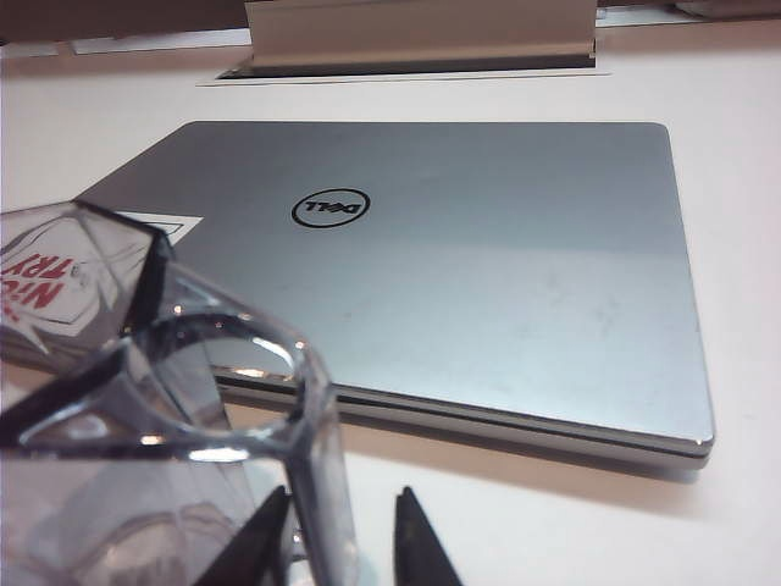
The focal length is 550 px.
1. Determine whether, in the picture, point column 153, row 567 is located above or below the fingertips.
below
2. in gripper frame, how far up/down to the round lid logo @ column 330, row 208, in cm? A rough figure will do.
down by 3 centimeters
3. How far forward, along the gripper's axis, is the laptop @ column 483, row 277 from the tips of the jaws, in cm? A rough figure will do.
roughly 13 centimeters
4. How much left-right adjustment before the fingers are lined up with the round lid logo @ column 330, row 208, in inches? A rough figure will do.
left by 1 inch
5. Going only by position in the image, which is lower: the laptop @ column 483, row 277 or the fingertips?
the fingertips
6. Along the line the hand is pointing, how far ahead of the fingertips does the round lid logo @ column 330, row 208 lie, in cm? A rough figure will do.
roughly 20 centimeters
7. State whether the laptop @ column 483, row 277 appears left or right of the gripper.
right
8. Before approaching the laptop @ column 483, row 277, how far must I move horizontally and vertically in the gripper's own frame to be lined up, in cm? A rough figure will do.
right by 4 centimeters and down by 3 centimeters
